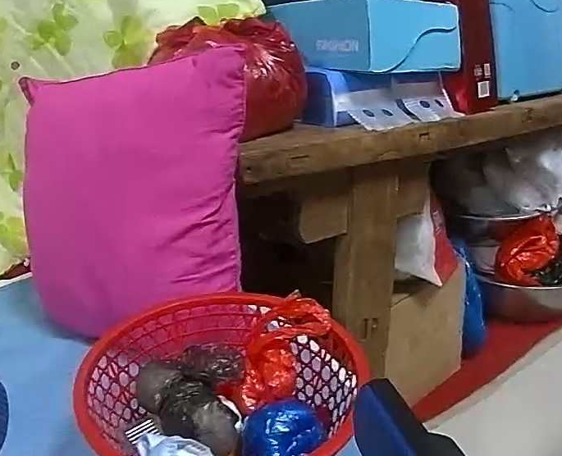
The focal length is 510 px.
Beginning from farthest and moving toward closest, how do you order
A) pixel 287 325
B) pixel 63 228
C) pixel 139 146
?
pixel 63 228
pixel 139 146
pixel 287 325

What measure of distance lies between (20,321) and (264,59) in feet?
1.849

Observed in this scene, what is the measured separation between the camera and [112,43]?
0.782 m

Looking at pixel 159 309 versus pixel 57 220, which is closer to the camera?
pixel 159 309

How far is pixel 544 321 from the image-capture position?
1296 millimetres

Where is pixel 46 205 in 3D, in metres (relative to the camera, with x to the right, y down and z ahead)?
(-0.305, -0.031, 0.610)

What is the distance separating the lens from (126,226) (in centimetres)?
53.8

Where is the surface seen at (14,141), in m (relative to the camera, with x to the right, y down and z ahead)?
(-0.561, -0.191, 0.960)

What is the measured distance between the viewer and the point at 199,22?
669mm

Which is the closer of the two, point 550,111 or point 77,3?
point 77,3

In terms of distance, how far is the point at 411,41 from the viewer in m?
0.699

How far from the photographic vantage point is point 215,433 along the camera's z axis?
34.2 cm

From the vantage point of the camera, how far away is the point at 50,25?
0.799 m

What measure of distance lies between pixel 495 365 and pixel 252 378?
974mm

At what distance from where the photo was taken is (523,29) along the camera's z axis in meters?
0.906

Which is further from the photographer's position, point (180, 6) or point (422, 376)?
point (422, 376)

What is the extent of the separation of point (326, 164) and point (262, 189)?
0.288ft

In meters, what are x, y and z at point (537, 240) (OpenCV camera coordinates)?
(0.685, 0.028, 1.213)

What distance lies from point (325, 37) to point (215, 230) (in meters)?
0.363

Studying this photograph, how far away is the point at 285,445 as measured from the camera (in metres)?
0.362

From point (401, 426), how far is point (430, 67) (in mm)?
730

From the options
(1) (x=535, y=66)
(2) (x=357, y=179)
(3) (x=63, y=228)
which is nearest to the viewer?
(3) (x=63, y=228)

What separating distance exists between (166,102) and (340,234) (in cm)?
34.3
